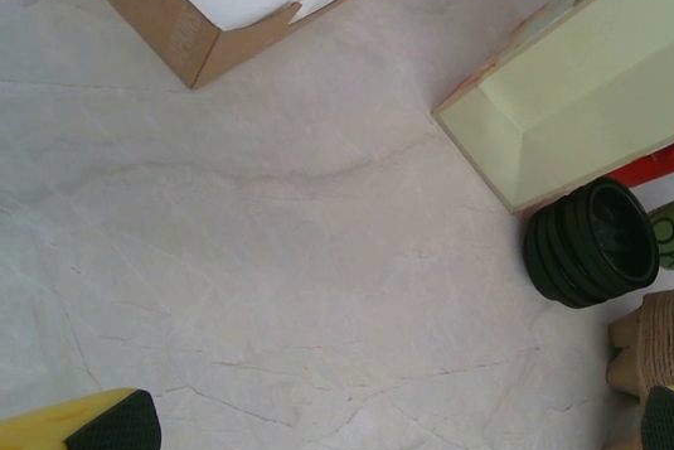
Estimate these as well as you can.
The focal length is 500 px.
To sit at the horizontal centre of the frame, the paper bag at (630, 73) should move left.
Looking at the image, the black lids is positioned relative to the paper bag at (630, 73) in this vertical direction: down.
